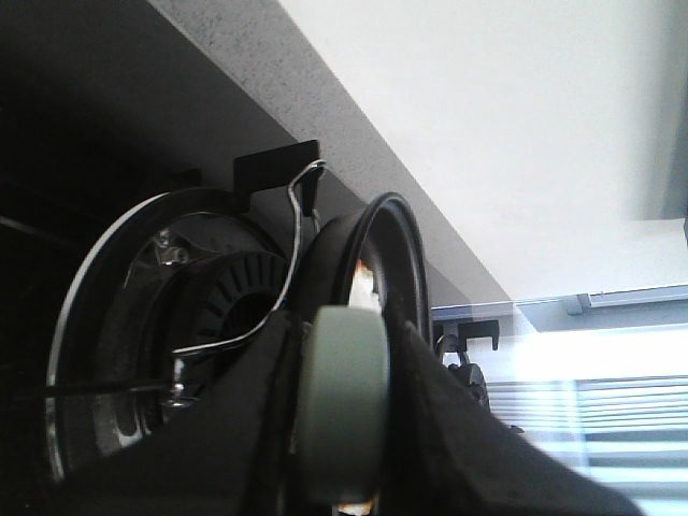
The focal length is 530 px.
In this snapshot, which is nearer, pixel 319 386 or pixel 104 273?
pixel 319 386

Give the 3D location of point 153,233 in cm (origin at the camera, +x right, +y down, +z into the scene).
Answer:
(-8.4, 0.0, 23.1)

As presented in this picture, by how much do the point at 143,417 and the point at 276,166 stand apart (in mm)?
129

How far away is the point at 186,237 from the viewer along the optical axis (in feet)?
0.827

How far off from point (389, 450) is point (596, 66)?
45.7 centimetres

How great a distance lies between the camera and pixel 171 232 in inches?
9.56

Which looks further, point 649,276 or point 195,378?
point 649,276

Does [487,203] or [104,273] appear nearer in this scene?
[104,273]

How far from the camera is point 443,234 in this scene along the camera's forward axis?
2.489 feet

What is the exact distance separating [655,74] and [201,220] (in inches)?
16.61

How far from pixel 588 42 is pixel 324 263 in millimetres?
344

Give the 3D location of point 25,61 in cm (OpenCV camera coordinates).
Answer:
(-12.2, -6.6, 20.2)

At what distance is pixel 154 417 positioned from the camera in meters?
0.204

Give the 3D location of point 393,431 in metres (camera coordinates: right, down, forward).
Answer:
(0.009, 0.036, 0.097)

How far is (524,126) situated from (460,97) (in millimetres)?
88

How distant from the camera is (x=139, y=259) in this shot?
223mm

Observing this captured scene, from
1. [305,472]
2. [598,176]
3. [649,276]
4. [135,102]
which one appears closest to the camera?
[305,472]

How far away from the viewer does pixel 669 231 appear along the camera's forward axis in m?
0.812

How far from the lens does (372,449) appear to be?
9.4 centimetres

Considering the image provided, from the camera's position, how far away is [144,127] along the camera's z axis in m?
0.253

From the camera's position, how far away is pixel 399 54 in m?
0.449

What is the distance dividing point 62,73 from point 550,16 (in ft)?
1.138

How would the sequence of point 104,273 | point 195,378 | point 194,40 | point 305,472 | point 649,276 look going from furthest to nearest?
point 649,276
point 194,40
point 104,273
point 195,378
point 305,472
